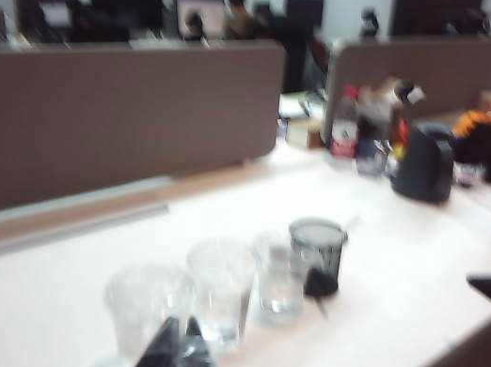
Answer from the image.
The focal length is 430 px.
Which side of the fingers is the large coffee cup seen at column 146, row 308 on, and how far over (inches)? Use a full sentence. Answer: With respect to the gripper tips, the lateral displacement of the large coffee cup seen at column 146, row 308 is 2.7 inches left.
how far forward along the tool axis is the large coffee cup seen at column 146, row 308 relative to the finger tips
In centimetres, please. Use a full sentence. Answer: Looking down the gripper's axis, the fingertips are behind the large coffee cup seen at column 146, row 308 by 23.2 centimetres.
